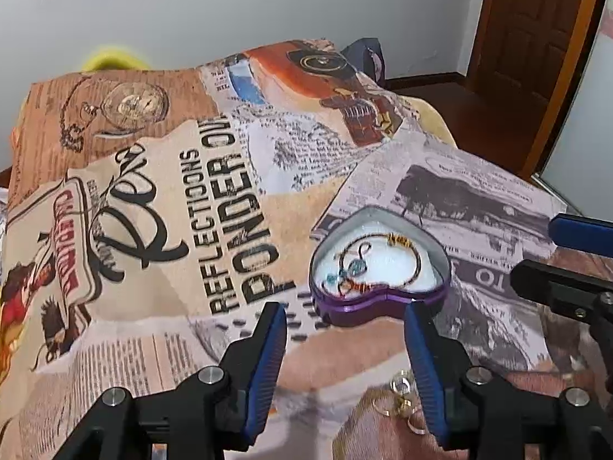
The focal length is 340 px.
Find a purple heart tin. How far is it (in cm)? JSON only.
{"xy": [384, 299], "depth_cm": 22.2}
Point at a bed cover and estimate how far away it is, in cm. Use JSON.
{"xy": [173, 203], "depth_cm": 31.0}
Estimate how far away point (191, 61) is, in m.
1.192
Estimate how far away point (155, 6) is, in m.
0.938
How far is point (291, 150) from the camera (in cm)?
38.6
